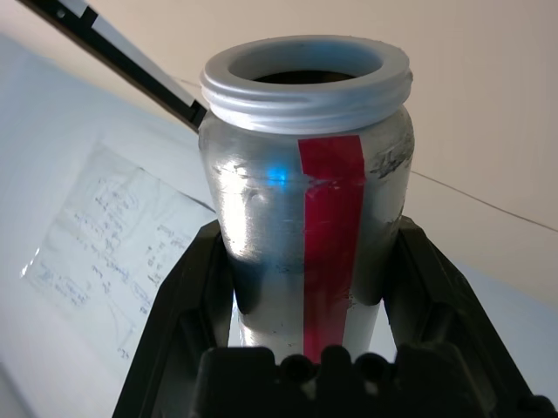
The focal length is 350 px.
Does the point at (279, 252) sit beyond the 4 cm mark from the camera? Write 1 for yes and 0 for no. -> 1
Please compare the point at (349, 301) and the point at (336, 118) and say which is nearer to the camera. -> point at (336, 118)
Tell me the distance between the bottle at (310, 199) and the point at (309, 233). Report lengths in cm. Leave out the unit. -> 0.9
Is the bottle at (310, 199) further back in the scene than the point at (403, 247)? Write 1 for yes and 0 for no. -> 0
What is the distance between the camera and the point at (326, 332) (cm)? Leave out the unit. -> 9.5
